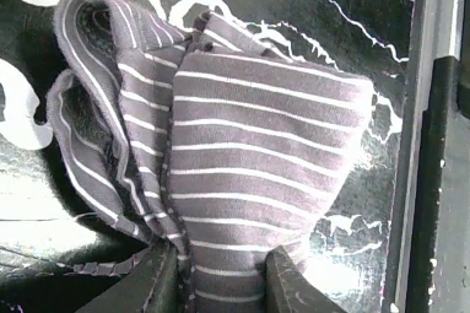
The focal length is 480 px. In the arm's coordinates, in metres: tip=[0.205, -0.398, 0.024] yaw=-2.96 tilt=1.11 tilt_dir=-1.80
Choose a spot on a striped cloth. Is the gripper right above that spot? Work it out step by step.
Striped cloth: pixel (208, 144)
Spot straight below the gripper: (193, 255)
Gap right in the picture ≈ -0.020 m (as if seen from straight overhead; perspective puts the point's pixel right of the landing spot)
Gap up in the picture ≈ 0.030 m
Picture right, in the arm's axes = (cos(yaw), sin(yaw)) = (cos(-2.96), sin(-2.96)) = (-0.984, -0.181)
Picture up, in the arm's axes = (-sin(yaw), cos(yaw)) = (0.181, -0.984)
Move = gap right × picture right + gap up × picture up = -0.020 × (-0.984, -0.181) + 0.030 × (0.181, -0.984) = (0.025, -0.026) m
Target = tip + move = (0.205, -0.398) + (0.025, -0.026) = (0.230, -0.424) m
Distance to move = √(0.025² + (-0.026)²) = 0.036 m
Lined up (within 0.02 m)? 0.036 ≥ 0.02, so no
